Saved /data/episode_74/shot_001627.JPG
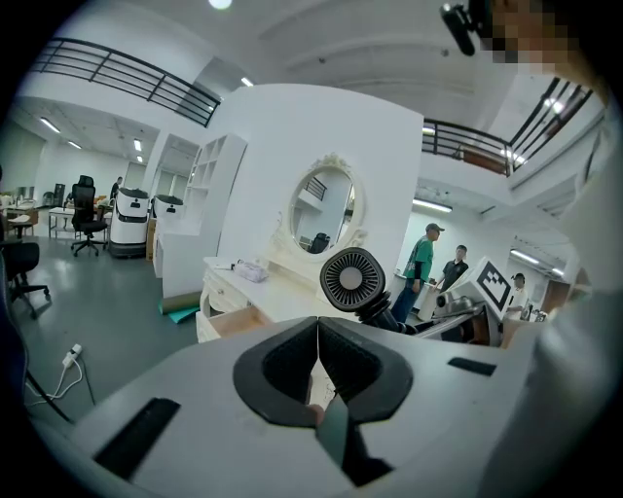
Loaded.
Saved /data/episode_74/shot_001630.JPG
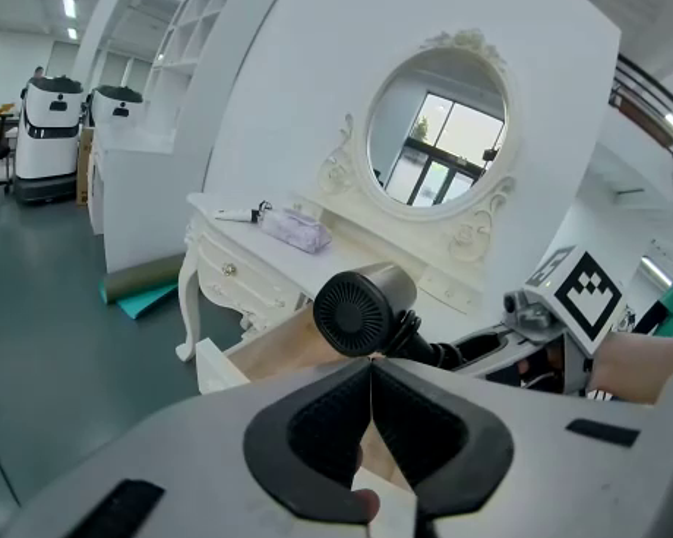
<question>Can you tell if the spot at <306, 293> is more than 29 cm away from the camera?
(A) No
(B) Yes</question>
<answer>B</answer>
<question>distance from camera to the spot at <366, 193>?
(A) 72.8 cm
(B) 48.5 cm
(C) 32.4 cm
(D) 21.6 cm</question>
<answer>A</answer>
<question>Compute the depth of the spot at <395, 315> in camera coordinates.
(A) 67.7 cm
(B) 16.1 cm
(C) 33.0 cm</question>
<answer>B</answer>
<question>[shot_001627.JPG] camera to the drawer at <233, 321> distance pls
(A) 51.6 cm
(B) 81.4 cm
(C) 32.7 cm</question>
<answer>A</answer>
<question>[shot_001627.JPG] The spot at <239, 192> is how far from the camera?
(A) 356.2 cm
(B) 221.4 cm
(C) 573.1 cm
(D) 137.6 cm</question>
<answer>D</answer>
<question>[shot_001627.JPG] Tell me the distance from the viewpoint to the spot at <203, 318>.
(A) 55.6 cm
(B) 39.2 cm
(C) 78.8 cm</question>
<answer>B</answer>
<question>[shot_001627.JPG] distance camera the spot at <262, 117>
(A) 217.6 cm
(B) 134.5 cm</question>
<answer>B</answer>
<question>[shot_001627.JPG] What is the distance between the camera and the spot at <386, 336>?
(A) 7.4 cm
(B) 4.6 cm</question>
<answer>A</answer>
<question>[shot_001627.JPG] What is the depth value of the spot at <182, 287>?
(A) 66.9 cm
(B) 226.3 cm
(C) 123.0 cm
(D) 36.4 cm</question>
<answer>C</answer>
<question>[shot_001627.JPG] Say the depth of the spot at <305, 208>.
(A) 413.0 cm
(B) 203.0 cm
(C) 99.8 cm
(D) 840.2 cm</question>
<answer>C</answer>
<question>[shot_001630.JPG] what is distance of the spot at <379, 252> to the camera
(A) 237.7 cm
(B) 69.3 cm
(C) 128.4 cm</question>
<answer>B</answer>
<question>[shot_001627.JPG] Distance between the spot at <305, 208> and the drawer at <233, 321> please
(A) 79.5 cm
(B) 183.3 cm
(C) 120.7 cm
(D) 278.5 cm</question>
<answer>A</answer>
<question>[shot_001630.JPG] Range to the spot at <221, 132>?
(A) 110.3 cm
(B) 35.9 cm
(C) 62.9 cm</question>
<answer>A</answer>
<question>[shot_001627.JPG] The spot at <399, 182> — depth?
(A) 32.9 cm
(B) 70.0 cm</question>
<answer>B</answer>
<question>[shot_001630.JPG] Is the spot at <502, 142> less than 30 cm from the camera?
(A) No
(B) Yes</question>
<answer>A</answer>
